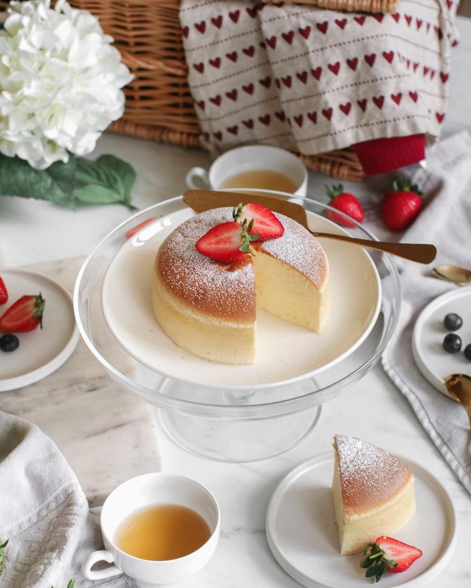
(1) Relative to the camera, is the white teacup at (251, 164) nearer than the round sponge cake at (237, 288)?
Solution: no
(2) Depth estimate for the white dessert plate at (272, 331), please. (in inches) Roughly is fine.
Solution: I'd say 35 inches.
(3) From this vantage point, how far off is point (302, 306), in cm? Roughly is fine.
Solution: Somewhere near 88 centimeters.
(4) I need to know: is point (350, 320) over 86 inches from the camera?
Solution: no
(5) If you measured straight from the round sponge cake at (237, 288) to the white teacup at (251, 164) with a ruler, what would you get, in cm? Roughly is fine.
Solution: About 38 centimeters apart.
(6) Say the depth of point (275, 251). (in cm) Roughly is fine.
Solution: 87 centimeters.
